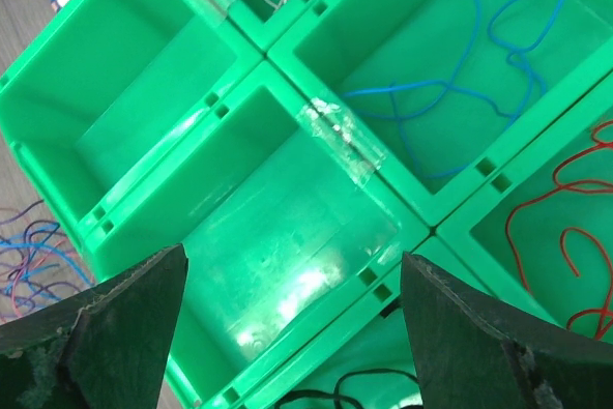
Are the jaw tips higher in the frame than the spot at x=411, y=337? yes
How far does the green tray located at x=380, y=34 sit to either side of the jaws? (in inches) right by 2.1
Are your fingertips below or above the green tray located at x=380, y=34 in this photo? below
